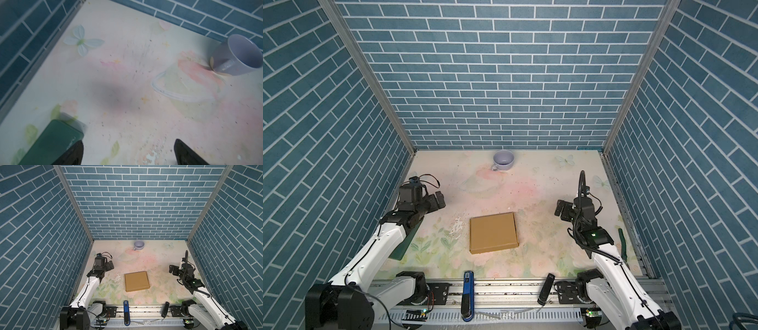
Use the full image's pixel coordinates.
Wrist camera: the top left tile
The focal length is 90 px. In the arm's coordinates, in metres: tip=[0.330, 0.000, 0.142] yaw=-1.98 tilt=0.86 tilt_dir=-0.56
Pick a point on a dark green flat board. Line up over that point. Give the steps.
Dark green flat board: at (54, 142)
Going straight down, the gripper lands at: (116, 135)
Offset right in the image ≈ -0.121 m
Offset up in the image ≈ -0.009 m
Image right, in the arm's axes = (cos(yaw), sin(yaw)) = (cos(-1.98), sin(-1.98)) = (-0.398, -0.917)
Image up, in the arm's axes = (-sin(yaw), cos(yaw)) = (0.917, -0.398)
Move = offset right × image right + offset up × image up = -0.121 × (-0.398, -0.917) + (-0.009) × (0.917, -0.398) = (0.040, 0.115) m
Goal = tip + move = (0.330, 0.000) + (0.040, 0.115) = (0.370, 0.115) m
Length of the move = √(0.040² + 0.115²) = 0.122 m
Already lined up (within 0.02 m)? 0.122 ≥ 0.02, so no
